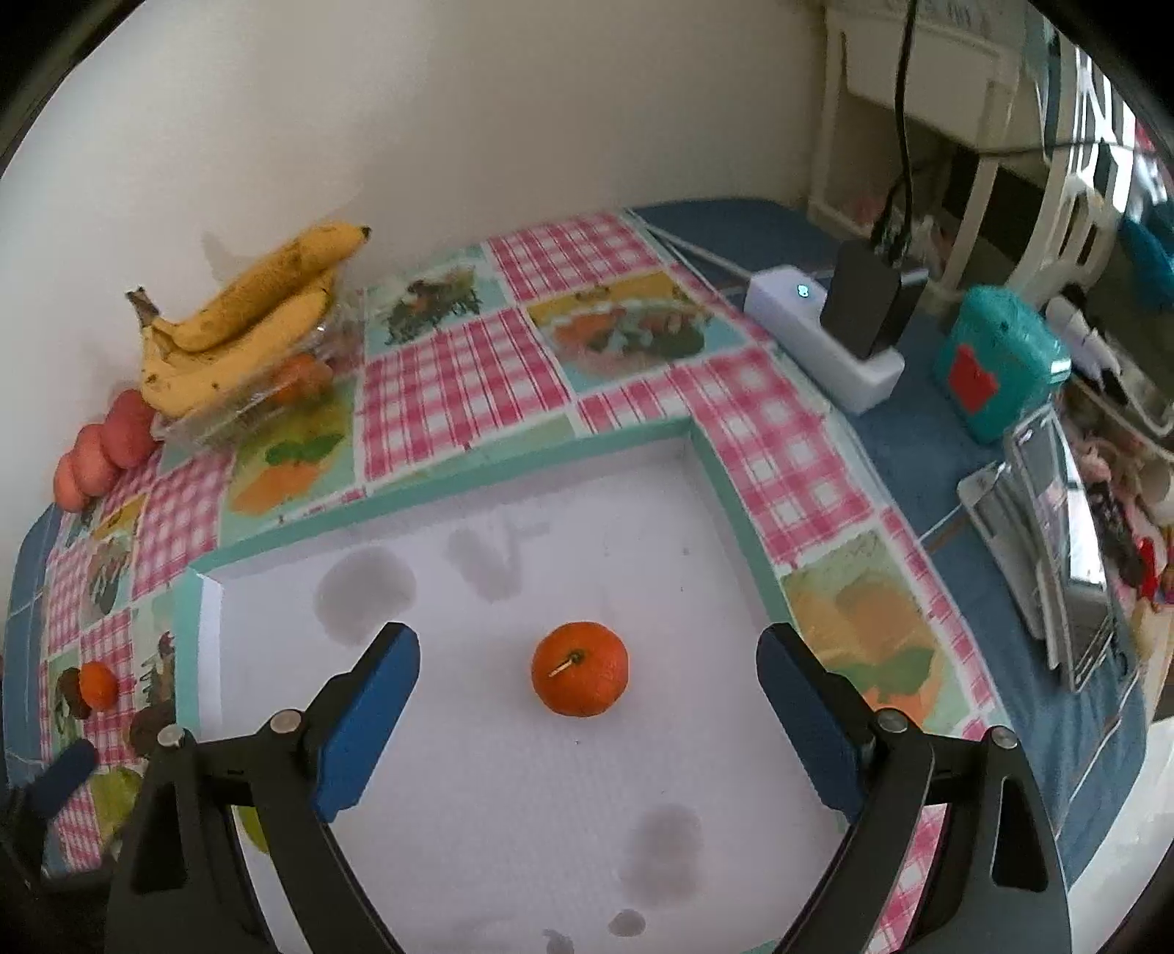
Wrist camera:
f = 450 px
the tray camera depth: 0.15m
d(the white power strip at (822, 335), the orange at (580, 679)): 0.23m
width across the orange: 0.04m
the white power strip depth: 0.23m
